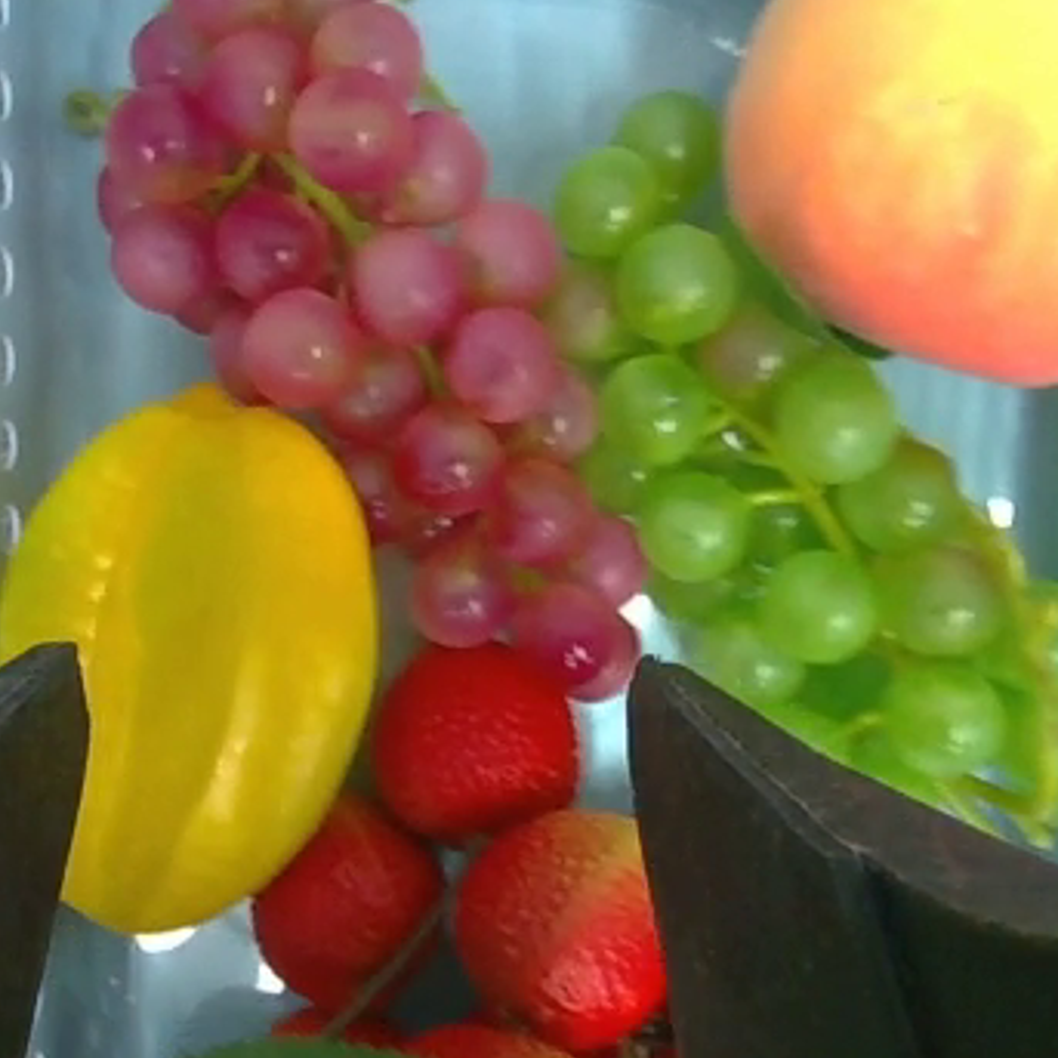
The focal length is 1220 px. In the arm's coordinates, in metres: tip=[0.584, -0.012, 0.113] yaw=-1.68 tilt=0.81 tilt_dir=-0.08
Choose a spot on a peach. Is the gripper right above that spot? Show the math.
Peach: pixel (1025, 97)
Going straight down, the gripper lands at: (359, 631)
Offset right in the picture: about 0.083 m
Offset up in the picture: about 0.072 m
Picture right, in the arm's axes = (cos(yaw), sin(yaw)) = (cos(-1.68), sin(-1.68)) = (-0.109, -0.994)
Picture up, in the arm's axes = (-sin(yaw), cos(yaw)) = (0.994, -0.109)
Move = offset right * picture right + offset up * picture up = 0.083 * (-0.109, -0.994) + 0.072 * (0.994, -0.109) = (0.063, -0.090) m
Target = tip + move = (0.584, -0.012) + (0.063, -0.090) = (0.647, -0.102) m
Distance to move = sqrt(0.063^2 + (-0.090)^2) = 0.110 m
Lined up (within 0.02 m)? 0.110 >= 0.02, so no
